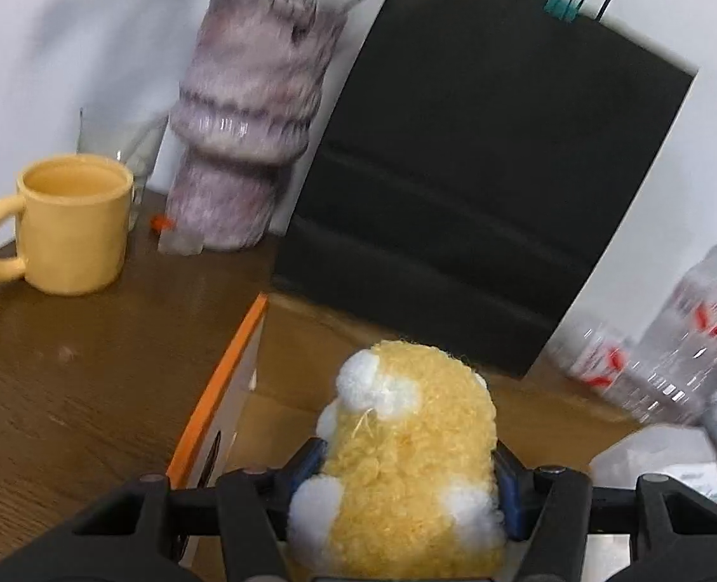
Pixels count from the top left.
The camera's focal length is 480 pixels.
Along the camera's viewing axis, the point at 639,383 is 42.9 cm out.
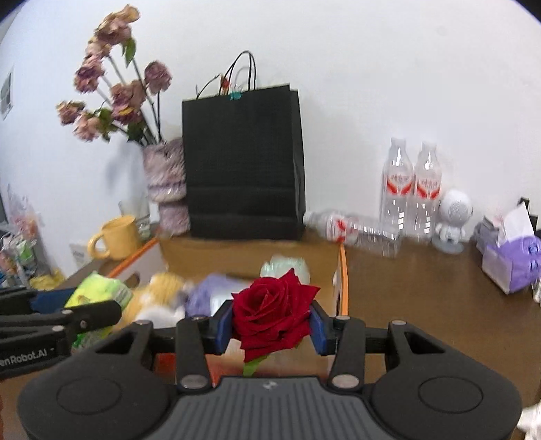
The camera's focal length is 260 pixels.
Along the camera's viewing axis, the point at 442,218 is 48.4 cm out.
